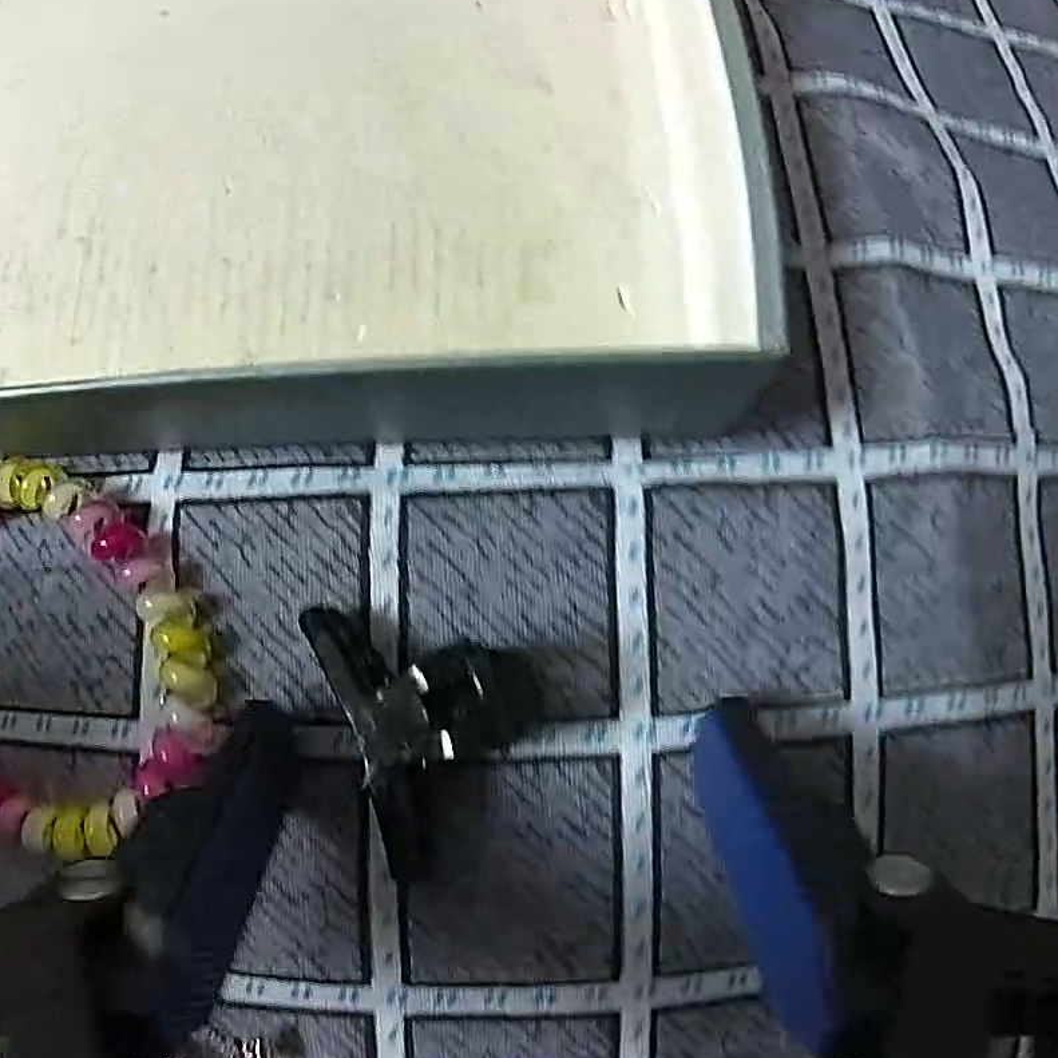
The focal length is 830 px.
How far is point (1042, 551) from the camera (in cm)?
13.0
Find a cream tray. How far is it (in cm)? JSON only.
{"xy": [293, 88], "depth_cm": 15.4}
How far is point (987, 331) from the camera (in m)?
0.141
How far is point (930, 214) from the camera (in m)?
0.147
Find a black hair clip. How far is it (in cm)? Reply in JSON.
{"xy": [463, 698], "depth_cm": 12.0}
